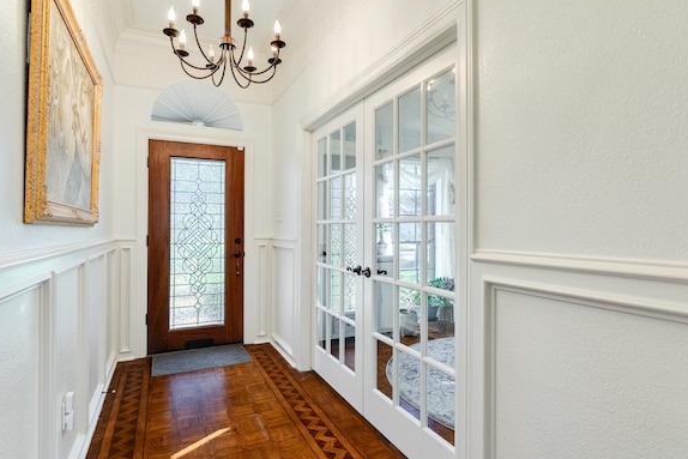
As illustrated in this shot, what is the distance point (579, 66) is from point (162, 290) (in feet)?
10.9

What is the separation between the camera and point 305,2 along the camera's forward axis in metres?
2.59

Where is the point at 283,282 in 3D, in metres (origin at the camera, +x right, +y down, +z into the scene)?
(-0.56, 0.48, 3.35)

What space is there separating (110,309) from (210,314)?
2.72 feet

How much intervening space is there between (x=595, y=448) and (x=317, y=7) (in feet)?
9.09

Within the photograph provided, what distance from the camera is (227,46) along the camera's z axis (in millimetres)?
1804

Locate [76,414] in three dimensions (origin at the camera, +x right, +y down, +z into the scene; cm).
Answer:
(-129, 89, 174)

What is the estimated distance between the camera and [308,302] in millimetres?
2907

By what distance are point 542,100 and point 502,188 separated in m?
0.29

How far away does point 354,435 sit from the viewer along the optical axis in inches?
79.7

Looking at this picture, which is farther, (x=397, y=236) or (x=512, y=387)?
(x=397, y=236)

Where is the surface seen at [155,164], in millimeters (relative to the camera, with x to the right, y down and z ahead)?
(-1673, -572, 3199)

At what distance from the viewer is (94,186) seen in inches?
81.5

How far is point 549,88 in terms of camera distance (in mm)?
1121

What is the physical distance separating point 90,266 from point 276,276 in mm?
1725

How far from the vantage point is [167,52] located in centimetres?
317

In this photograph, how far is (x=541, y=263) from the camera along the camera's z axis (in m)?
1.12

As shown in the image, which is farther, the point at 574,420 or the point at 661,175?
the point at 574,420

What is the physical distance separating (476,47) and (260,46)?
99.9 inches

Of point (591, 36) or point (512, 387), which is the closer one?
point (591, 36)

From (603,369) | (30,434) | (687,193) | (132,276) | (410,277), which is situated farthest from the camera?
(132,276)

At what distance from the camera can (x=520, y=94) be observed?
3.95ft

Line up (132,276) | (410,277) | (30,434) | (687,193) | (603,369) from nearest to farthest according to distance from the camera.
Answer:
(687,193) < (603,369) < (30,434) < (410,277) < (132,276)
